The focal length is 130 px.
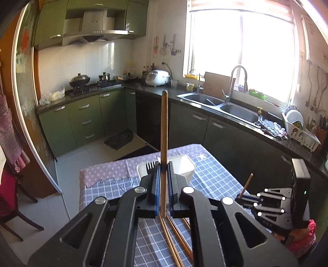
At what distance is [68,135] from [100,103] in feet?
2.086

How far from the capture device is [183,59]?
4.847 ft

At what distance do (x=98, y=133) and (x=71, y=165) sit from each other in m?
0.626

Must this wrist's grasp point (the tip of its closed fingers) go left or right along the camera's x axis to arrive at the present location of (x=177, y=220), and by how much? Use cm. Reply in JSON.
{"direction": "right", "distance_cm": 4.5}

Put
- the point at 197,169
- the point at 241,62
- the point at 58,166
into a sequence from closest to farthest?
the point at 197,169 → the point at 241,62 → the point at 58,166

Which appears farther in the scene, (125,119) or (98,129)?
(125,119)

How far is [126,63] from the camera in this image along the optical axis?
2.029m

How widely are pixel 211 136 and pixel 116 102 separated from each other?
1.361 metres

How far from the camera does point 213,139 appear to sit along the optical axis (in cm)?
96.2

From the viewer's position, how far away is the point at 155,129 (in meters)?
1.498

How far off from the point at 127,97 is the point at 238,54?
5.136 feet

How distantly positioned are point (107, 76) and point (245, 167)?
80.23 inches

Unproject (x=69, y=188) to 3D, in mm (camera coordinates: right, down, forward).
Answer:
(-1050, 607, 1034)

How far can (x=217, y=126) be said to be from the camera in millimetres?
890

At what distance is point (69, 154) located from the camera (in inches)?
57.25

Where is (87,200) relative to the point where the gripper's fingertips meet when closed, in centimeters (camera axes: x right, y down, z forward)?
(-26.7, 19.8, 21.1)

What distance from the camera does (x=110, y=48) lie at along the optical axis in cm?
167.2

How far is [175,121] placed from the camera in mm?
1215

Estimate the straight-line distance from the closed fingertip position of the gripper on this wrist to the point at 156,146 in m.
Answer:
1.492

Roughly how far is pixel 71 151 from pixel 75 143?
0.471 feet

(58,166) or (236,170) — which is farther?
(58,166)

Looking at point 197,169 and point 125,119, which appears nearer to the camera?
point 197,169

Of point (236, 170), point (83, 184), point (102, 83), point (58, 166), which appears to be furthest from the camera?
point (102, 83)

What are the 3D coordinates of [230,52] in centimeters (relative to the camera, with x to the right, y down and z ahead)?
(78.6, -95.9, 109.1)

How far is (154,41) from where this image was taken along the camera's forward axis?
163.9cm

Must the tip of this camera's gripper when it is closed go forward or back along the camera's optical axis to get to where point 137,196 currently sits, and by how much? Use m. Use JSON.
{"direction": "back", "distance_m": 0.057}

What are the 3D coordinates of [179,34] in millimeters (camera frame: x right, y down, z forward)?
(223, -1383, 1328)
